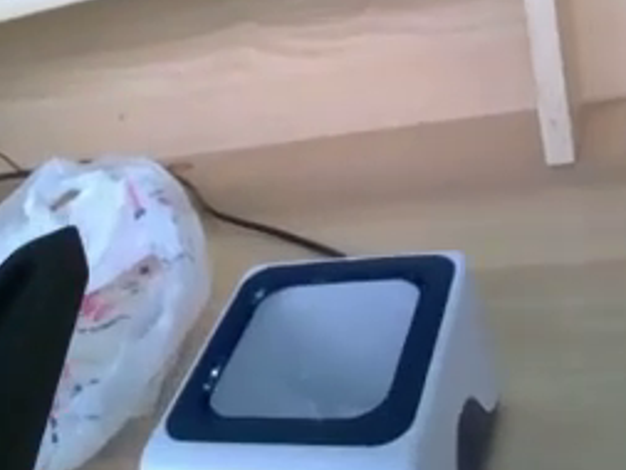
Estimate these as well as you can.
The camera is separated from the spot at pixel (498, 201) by 45.7cm.
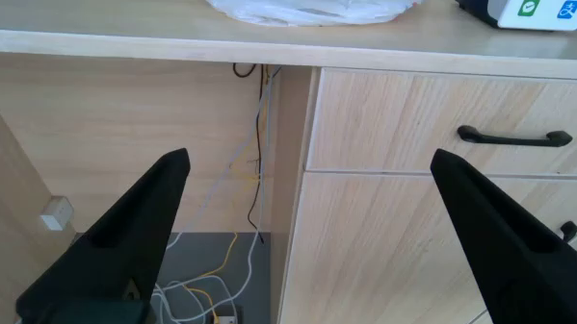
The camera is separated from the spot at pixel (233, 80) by 83.6cm.
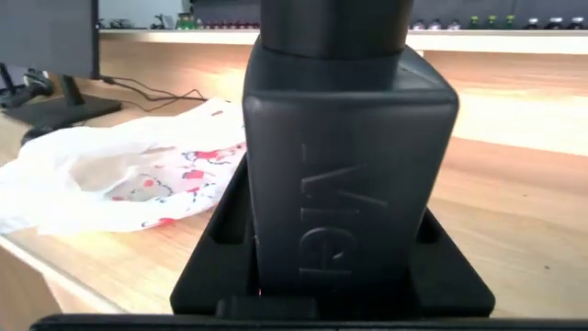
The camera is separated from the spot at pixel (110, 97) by 81.5cm.
